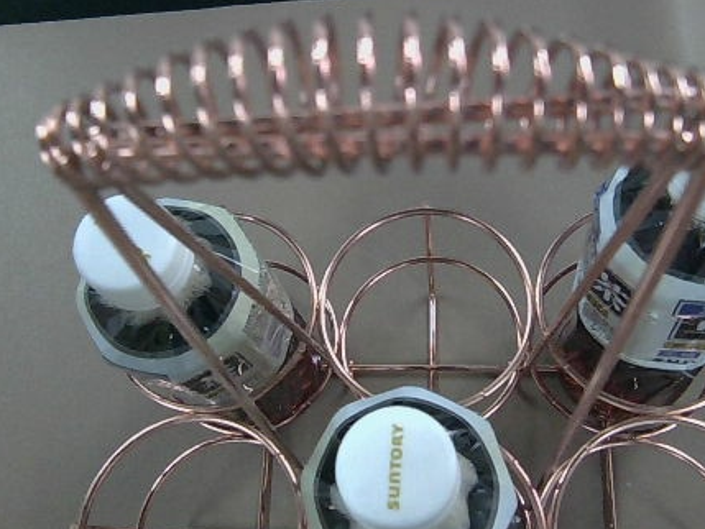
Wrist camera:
camera to the spot at pixel (x=257, y=386) distance pls
(Unit: inches) Answer in JSON.
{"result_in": 11.6}
distance camera the spot at pixel (x=406, y=450)
(Unit: inches) Answer in JSON.
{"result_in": 7.2}
How far from the camera would you say the spot at pixel (x=115, y=2) is (inches)? Answer in JSON.
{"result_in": 21.9}
